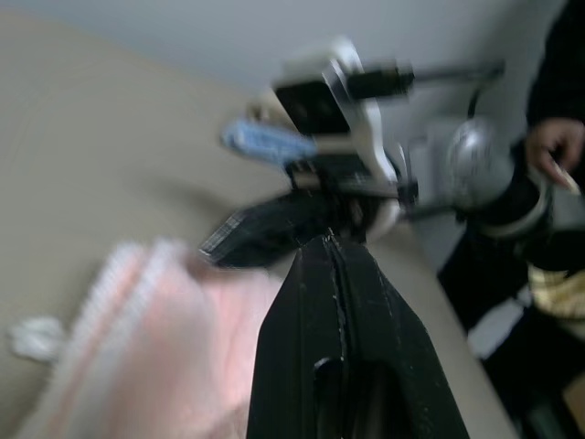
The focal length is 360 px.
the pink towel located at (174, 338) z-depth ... 6.5 in
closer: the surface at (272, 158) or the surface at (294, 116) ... the surface at (294, 116)
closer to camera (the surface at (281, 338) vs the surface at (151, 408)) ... the surface at (281, 338)
